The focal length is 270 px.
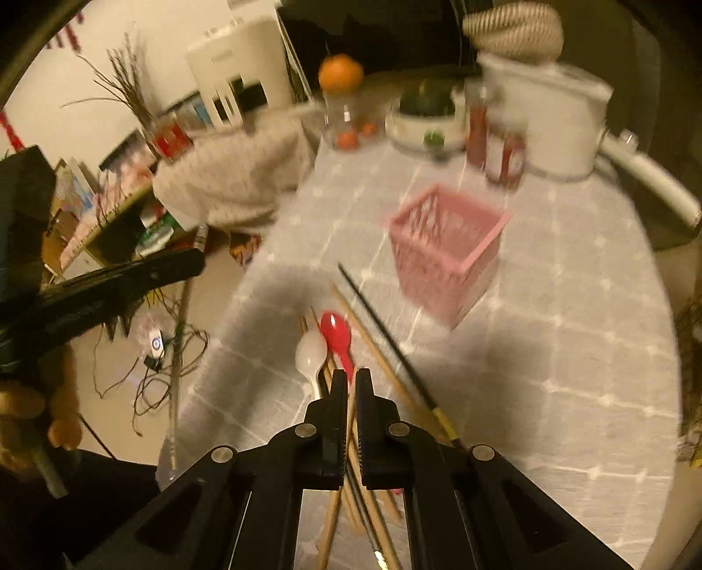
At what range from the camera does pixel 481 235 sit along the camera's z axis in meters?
0.207

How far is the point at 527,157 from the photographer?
30.0 centimetres

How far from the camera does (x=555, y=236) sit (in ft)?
0.851

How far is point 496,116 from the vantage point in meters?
0.232

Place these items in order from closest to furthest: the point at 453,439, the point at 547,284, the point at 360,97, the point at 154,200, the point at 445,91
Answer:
the point at 453,439, the point at 547,284, the point at 445,91, the point at 360,97, the point at 154,200

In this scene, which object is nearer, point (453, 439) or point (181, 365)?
point (453, 439)

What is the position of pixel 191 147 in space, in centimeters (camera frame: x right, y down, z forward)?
(-44.3, -44.0, 54.5)

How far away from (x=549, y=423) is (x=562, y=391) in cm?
3.3

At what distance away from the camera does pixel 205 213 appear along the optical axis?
2.076ft

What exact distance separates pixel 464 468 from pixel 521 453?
0.168m

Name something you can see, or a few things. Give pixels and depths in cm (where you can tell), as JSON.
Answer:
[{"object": "red spoon", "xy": [337, 334], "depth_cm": 26.0}, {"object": "single wooden chopstick", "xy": [336, 500], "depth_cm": 17.9}, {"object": "pink basket", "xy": [448, 248]}, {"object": "white spoon", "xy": [310, 353], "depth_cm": 24.5}, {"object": "black chopstick", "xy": [387, 335], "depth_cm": 25.6}]

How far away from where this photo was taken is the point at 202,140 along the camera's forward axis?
534 millimetres

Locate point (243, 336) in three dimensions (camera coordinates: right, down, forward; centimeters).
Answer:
(-12.9, 3.3, 30.1)

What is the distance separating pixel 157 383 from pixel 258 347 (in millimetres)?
717

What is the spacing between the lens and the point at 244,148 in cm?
51.2

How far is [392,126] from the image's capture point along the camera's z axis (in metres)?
0.391

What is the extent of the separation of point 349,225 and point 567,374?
311 mm

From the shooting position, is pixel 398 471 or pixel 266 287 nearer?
pixel 398 471
